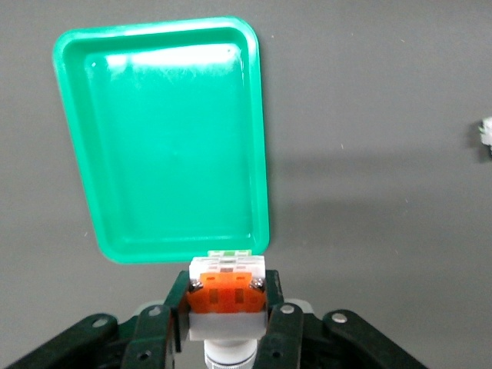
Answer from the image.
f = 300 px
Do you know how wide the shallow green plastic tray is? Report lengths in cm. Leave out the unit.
26.4
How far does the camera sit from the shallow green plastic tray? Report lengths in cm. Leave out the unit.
41.5
